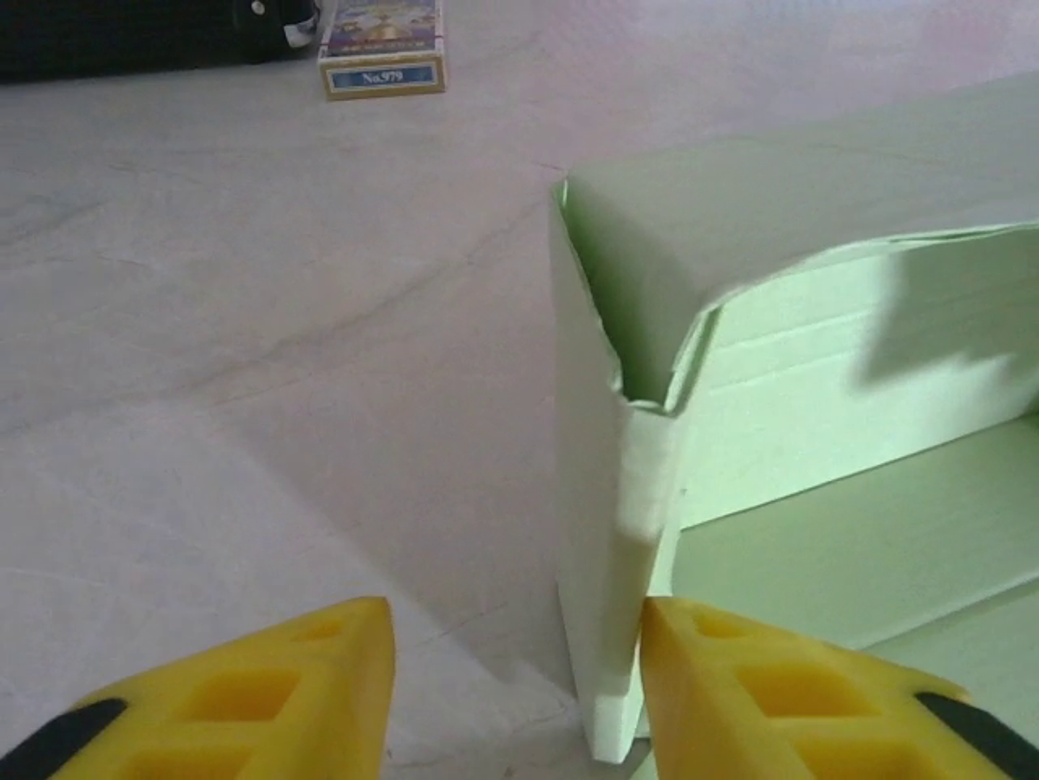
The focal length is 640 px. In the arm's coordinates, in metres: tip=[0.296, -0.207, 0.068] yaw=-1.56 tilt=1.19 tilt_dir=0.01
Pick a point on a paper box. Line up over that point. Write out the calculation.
Paper box: pixel (780, 407)
Where the gripper would land: (515, 730)
Error right in the picture ≈ 0.055 m
Error up in the picture ≈ 0.048 m
Picture right, in the arm's axes = (cos(yaw), sin(yaw)) = (cos(-1.56), sin(-1.56)) = (0.011, -1.000)
Picture up, in the arm's axes = (-sin(yaw), cos(yaw)) = (1.000, 0.011)
Move = error right × picture right + error up × picture up = 0.055 × (0.011, -1.000) + 0.048 × (1.000, 0.011) = (0.049, -0.054) m
New position = tip + move = (0.296, -0.207) + (0.049, -0.054) = (0.345, -0.261) m
Length of the move = √(0.049² + (-0.054)²) = 0.073 m
Lined up already (within 0.02 m)? 0.073 ≥ 0.02, so no
